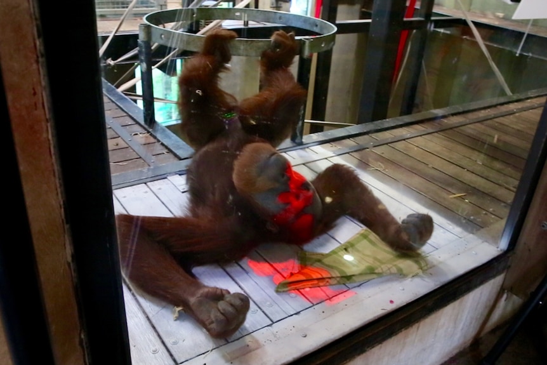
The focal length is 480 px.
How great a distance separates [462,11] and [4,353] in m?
1.68

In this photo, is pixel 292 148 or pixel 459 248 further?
pixel 292 148

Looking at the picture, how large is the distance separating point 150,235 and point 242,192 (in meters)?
0.20

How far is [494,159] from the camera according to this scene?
1463mm

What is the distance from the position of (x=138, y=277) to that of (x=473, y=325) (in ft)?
2.85

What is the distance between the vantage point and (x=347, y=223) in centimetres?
118

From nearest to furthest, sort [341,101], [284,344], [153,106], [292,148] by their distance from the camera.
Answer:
[284,344] < [153,106] < [292,148] < [341,101]

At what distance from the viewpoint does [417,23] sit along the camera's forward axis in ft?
6.36

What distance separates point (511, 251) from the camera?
1190 millimetres

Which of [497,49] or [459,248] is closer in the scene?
[459,248]

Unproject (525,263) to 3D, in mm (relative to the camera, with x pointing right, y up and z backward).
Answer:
(626, -202, -1195)

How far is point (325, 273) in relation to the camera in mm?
1042

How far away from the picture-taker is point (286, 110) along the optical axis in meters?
1.25

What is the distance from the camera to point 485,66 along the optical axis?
5.46 feet

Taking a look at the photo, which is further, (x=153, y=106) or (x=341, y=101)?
(x=341, y=101)

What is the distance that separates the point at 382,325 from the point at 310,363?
182 millimetres

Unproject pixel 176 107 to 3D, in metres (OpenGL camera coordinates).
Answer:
(-0.23, 0.17, -1.12)

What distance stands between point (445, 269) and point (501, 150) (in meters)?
0.53

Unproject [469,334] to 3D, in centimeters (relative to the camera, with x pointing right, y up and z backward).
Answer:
(51, -39, -125)

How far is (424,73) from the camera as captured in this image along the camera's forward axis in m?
1.87

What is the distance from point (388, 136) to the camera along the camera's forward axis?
5.70 ft

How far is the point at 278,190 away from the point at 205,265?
21 cm

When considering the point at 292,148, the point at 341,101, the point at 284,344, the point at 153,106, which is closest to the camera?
the point at 284,344
